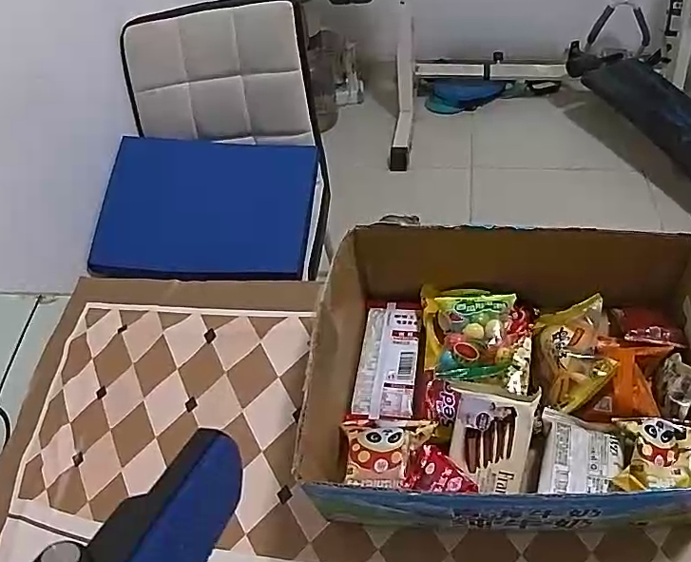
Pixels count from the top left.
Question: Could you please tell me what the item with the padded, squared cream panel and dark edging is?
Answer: It is the backrest of a chair.

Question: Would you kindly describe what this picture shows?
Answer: An open cardboard box full of colourful packaged snacks sits on a diamond-patterned surface, with a chair and some metal-framed equipment on a tiled floor behind it.

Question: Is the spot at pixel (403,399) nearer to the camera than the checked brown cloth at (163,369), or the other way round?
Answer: It looks like the spot at pixel (403,399) is nearer.

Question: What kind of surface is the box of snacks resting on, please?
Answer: A brown and cream diamond-patterned tabletop covering.

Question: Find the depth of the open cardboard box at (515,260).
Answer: I'd estimate 532 millimeters.

